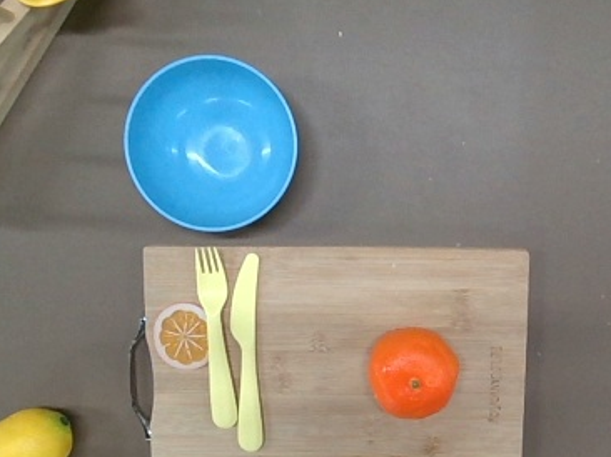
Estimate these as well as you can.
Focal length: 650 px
the spot at (x=247, y=40) observed depth: 56.2 centimeters.
the spot at (x=595, y=436) observed depth: 53.8 centimeters.
the spot at (x=57, y=139) observed depth: 58.6 centimeters.
